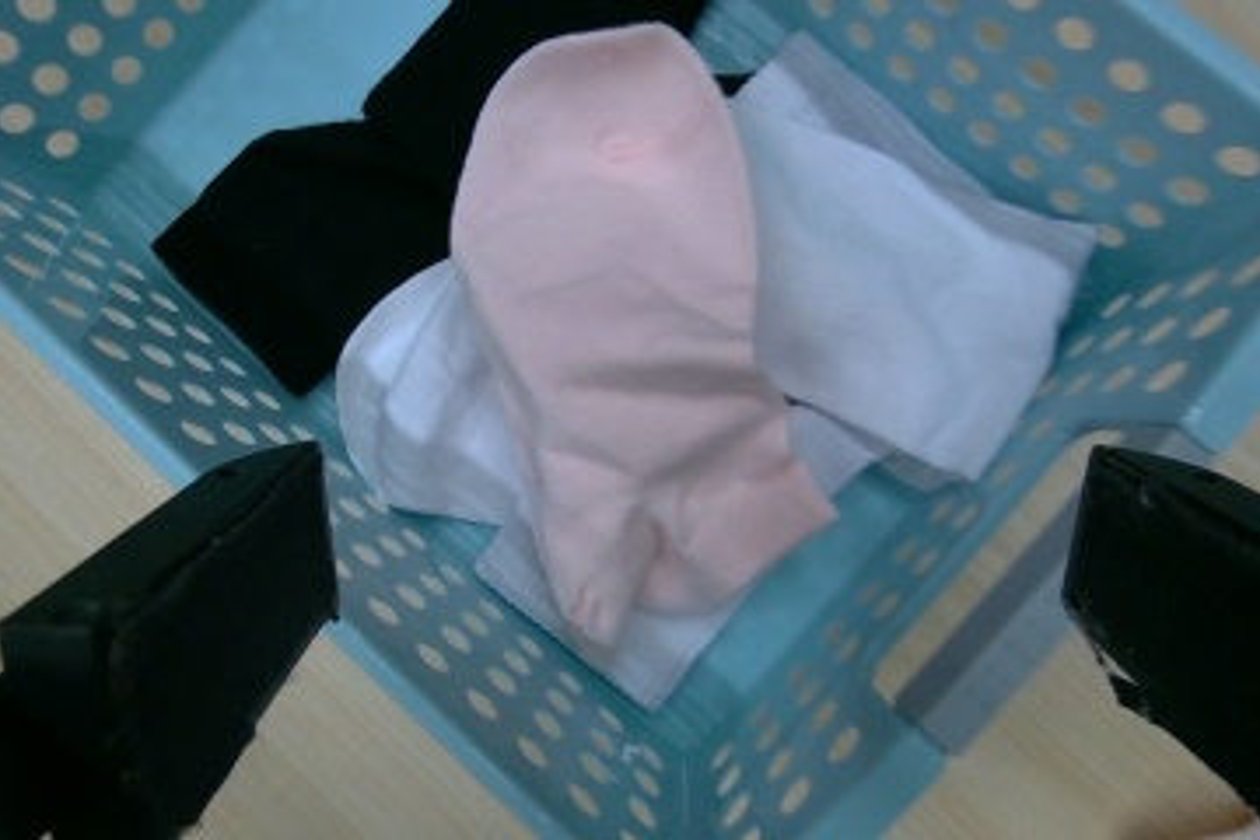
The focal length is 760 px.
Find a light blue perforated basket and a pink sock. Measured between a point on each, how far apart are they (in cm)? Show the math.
Light blue perforated basket: at (75, 110), depth ≈ 22.4 cm
Pink sock: at (600, 236), depth ≈ 19.0 cm
Difference across the image ≈ 16.4 cm
Depth difference = 22.4 − 19.0 = 3.4 cm
Distance = √(difference across the image² + depth difference²) = √(16.4² + 3.4²) = 16.7 cm
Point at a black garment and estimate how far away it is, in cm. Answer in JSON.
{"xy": [316, 222], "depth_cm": 23.5}
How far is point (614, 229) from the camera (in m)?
0.191
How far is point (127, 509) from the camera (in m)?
0.245
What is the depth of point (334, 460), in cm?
22.1
